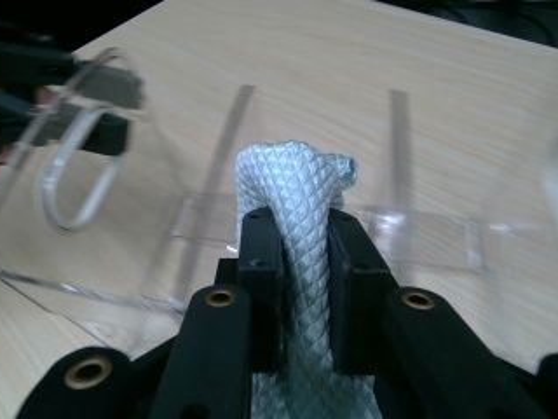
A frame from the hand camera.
1. Is pixel (x=60, y=281) or pixel (x=192, y=103) the nearer one?
[A] pixel (x=192, y=103)
[B] pixel (x=60, y=281)
[B] pixel (x=60, y=281)
2. What's the distance from my viewpoint to pixel (x=417, y=93)?
[A] 273 mm
[B] 393 mm
[C] 190 mm
[B] 393 mm
3. What's the depth to pixel (x=391, y=75)?
[A] 414 mm
[B] 200 mm
[A] 414 mm
